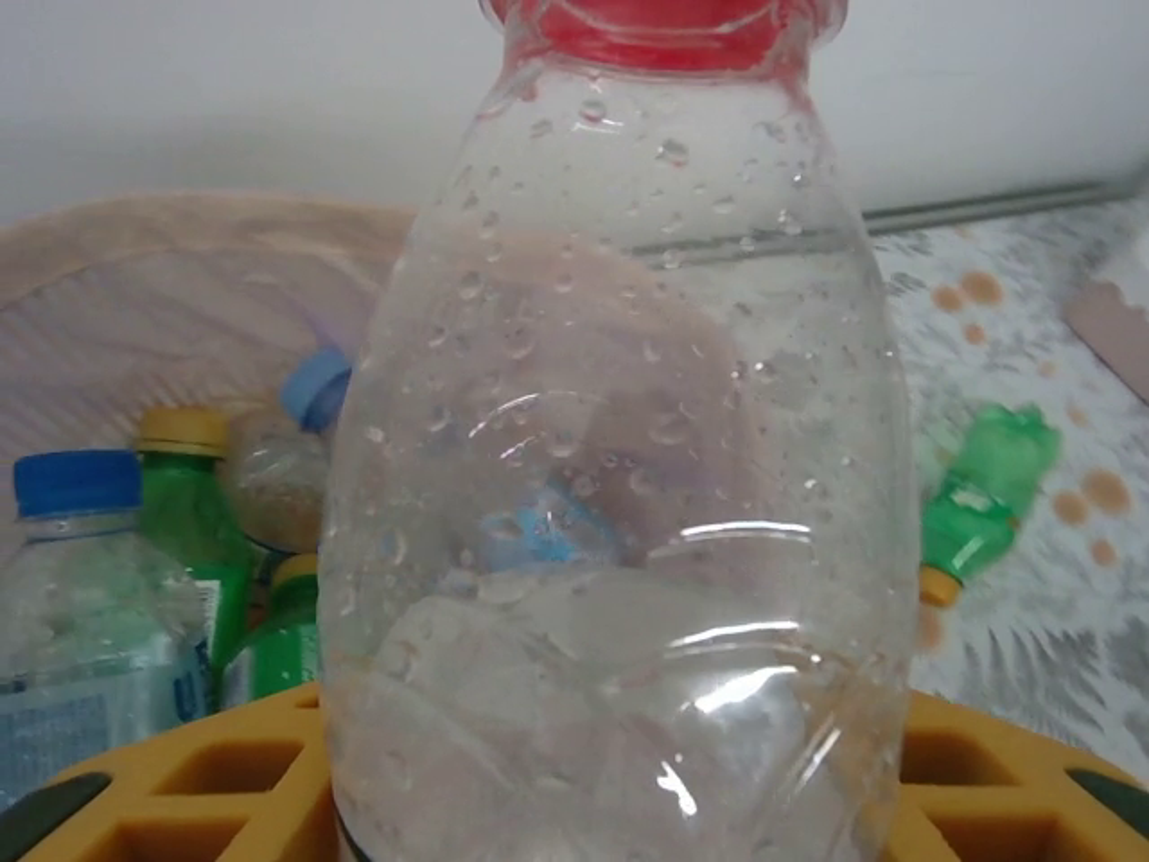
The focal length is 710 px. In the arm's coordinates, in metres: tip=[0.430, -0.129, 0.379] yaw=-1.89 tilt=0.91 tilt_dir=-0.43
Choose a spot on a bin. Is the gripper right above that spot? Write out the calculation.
Bin: pixel (135, 324)
Spot straight below the gripper: (498, 763)
Gap right in the picture ≈ -0.136 m
Gap up in the picture ≈ 0.131 m
Picture right, in the arm's axes = (cos(yaw), sin(yaw)) = (cos(-1.89), sin(-1.89)) = (-0.314, -0.949)
Picture up, in the arm's axes = (-sin(yaw), cos(yaw)) = (0.949, -0.314)
Move = gap right × picture right + gap up × picture up = -0.136 × (-0.314, -0.949) + 0.131 × (0.949, -0.314) = (0.167, 0.088) m
Goal = tip + move = (0.430, -0.129) + (0.167, 0.088) = (0.597, -0.041) m
Distance to move = √(0.167² + 0.088²) = 0.189 m
Lined up (within 0.02 m)? 0.189 ≥ 0.02, so no
